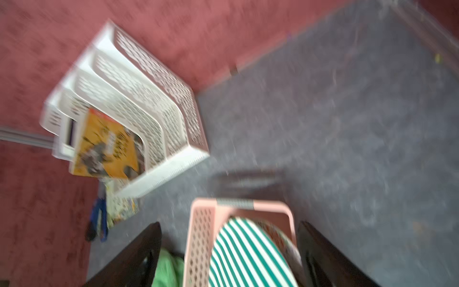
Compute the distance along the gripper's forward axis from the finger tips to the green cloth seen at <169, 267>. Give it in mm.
Looks like 163 mm.
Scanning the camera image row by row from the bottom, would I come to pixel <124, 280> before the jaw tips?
Yes.
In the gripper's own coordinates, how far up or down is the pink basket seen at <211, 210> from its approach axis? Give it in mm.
The gripper's vertical error to the pink basket seen at <211, 210>, expressed in its own frame, is 240 mm down.
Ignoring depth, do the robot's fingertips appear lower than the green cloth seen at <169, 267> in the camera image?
No.
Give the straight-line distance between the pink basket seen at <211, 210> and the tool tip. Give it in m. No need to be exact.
Distance is 0.33 m.
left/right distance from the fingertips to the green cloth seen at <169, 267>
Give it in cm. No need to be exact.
14 cm to the left to line up with the green cloth seen at <169, 267>.
